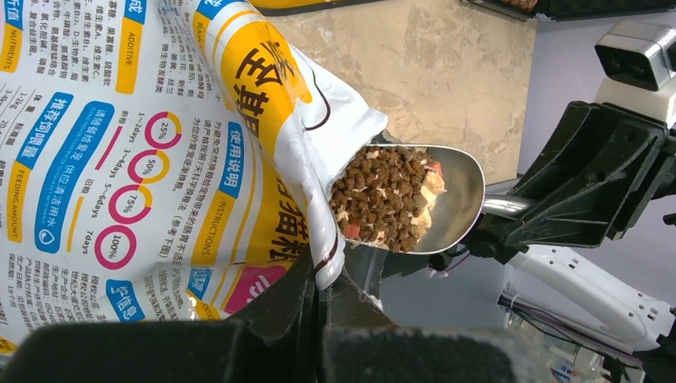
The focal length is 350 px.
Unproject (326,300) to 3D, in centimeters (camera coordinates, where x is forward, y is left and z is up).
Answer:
(8.9, 0.3, -2.7)

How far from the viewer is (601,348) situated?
0.69 m

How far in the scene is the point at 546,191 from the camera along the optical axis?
0.956ft

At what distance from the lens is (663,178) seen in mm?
255

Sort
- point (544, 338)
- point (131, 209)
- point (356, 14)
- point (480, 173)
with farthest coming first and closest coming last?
1. point (544, 338)
2. point (356, 14)
3. point (480, 173)
4. point (131, 209)

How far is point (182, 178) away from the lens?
16.3cm

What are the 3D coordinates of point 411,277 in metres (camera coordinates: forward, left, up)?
(0.615, -0.129, -0.150)

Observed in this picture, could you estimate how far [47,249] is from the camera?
0.17m

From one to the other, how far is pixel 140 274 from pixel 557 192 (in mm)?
280

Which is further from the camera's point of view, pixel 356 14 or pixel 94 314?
pixel 356 14

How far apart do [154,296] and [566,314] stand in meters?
0.85

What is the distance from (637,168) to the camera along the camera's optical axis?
0.794 ft

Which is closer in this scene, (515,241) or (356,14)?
(515,241)

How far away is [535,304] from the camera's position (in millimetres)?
807

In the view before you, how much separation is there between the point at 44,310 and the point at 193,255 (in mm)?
84

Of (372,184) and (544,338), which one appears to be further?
(544,338)

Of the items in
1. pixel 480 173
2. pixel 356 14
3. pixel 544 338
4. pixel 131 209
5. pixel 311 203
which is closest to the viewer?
pixel 311 203

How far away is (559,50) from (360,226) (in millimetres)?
719

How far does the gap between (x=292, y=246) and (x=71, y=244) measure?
105 mm

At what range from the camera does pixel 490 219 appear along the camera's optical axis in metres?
0.29

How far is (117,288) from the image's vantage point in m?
0.17

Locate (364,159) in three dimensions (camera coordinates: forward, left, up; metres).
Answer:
(0.209, -0.016, 0.019)

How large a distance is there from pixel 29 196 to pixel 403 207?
197 mm
